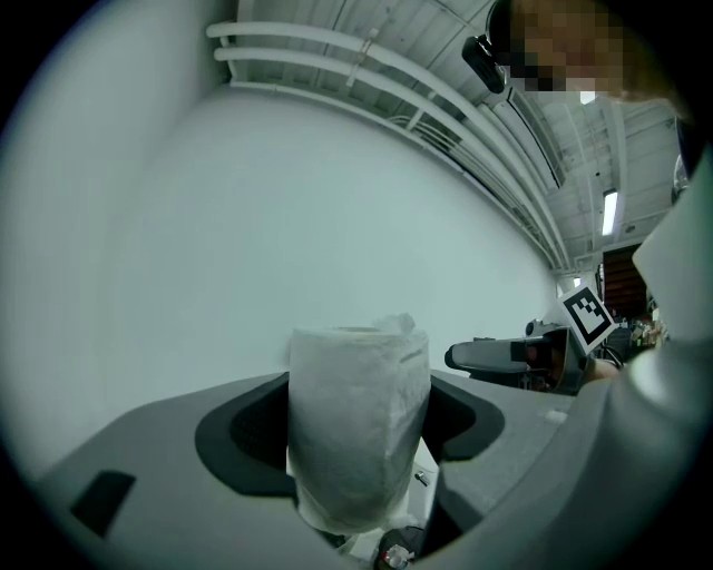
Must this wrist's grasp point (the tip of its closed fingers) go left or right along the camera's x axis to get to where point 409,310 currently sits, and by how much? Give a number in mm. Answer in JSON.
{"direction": "right", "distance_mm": 263}

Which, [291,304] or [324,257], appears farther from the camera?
[324,257]

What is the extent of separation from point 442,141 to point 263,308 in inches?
67.81

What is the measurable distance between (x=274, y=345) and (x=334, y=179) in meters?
0.83

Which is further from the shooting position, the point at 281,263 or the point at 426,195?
the point at 426,195

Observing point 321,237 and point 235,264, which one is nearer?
point 235,264

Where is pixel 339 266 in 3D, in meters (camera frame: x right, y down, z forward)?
(-0.075, -0.076, 0.726)

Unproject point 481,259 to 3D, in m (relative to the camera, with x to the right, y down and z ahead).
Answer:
(1.029, -0.198, 1.189)

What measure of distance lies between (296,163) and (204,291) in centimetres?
72.8

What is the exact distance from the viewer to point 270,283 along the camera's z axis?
24.00 inches

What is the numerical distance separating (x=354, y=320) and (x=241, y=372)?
1.645 ft

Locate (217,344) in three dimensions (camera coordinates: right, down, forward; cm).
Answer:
(-51.2, 22.5, 49.9)

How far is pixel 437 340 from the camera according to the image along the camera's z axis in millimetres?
879

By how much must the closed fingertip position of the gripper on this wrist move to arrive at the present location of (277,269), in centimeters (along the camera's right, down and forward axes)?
(-31.7, -10.9, 51.8)

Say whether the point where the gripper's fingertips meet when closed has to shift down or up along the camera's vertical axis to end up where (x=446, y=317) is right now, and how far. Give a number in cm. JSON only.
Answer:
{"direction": "down", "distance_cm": 15.0}

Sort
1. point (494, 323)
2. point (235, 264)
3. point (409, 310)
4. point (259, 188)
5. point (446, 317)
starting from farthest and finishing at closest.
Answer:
point (494, 323) → point (446, 317) → point (409, 310) → point (259, 188) → point (235, 264)

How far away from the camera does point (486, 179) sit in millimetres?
1295

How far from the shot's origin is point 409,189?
38.65 inches

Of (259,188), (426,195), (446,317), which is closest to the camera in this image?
(259,188)

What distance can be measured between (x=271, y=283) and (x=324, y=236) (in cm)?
30.2

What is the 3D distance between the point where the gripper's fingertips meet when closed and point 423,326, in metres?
0.84

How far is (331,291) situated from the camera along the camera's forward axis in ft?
2.29

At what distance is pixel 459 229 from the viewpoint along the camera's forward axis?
1122mm

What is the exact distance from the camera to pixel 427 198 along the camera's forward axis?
1.03m

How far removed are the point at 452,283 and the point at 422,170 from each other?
33.99 inches

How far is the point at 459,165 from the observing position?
123.0 centimetres

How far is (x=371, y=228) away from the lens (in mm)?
820
